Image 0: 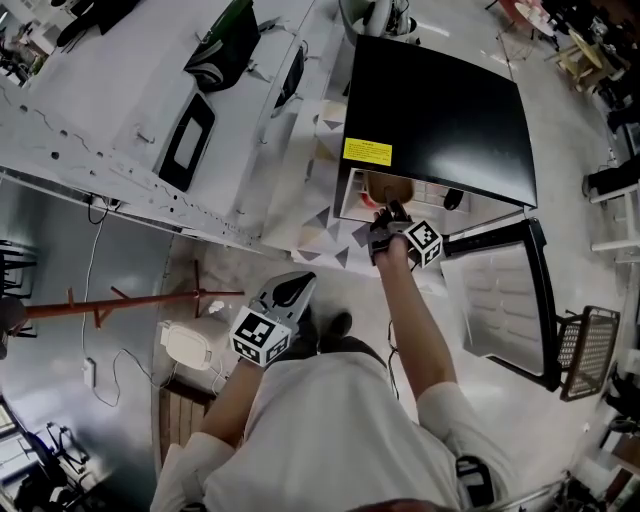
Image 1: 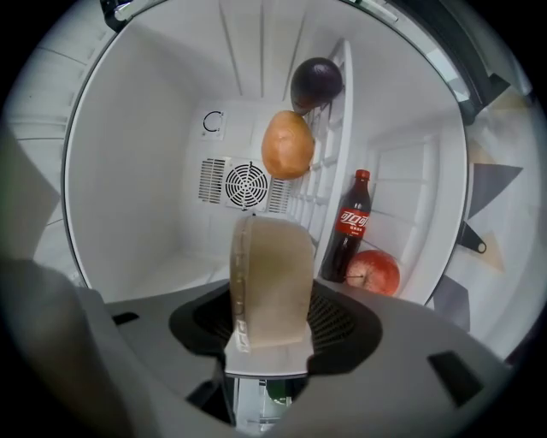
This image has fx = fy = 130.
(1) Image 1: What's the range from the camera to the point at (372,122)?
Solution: 18.7 cm
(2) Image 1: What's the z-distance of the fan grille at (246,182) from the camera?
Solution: 23.2 cm
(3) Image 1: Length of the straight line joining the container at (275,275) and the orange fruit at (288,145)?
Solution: 12.3 cm
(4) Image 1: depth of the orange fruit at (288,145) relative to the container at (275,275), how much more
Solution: 5.7 cm
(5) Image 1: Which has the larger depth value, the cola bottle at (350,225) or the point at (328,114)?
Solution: the cola bottle at (350,225)
